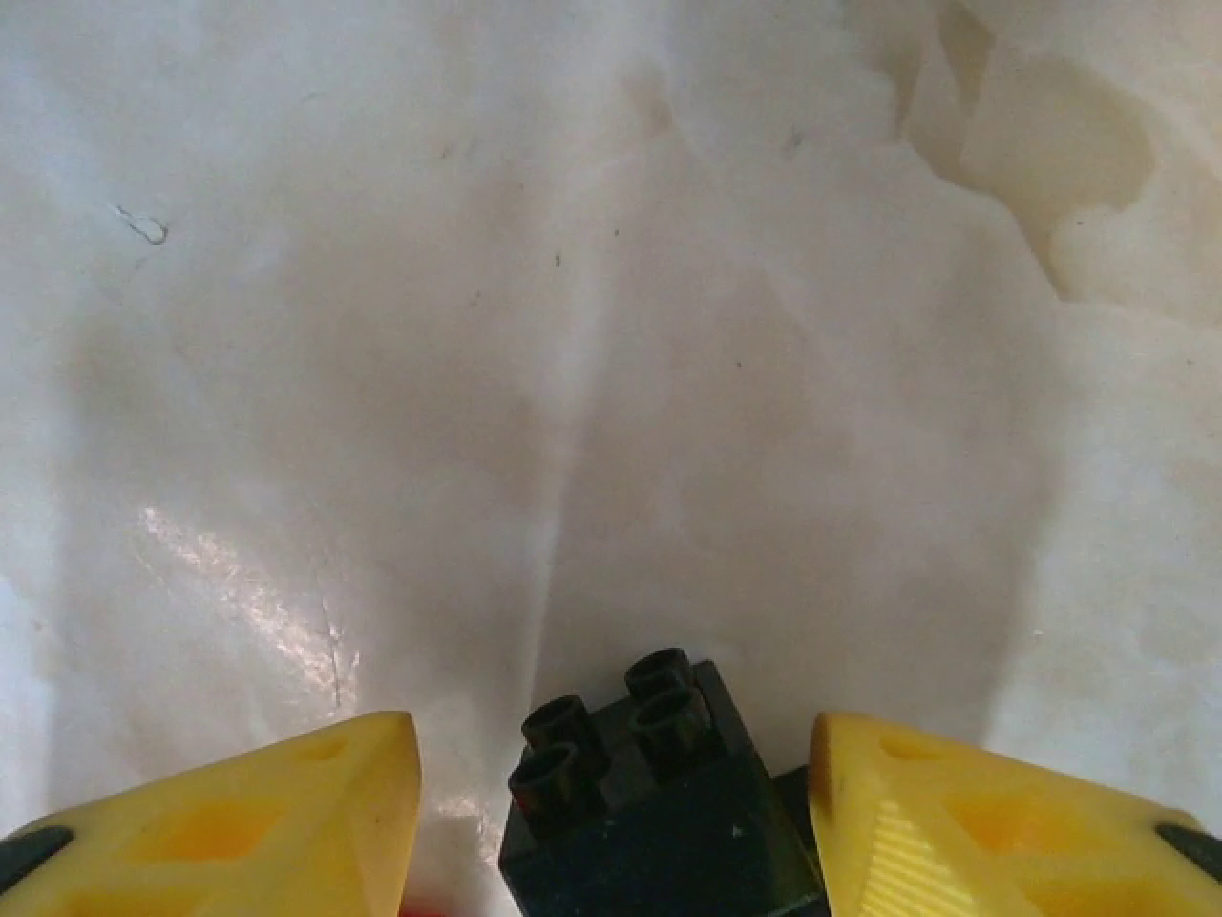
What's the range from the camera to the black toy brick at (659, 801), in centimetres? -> Roughly 8.3cm.
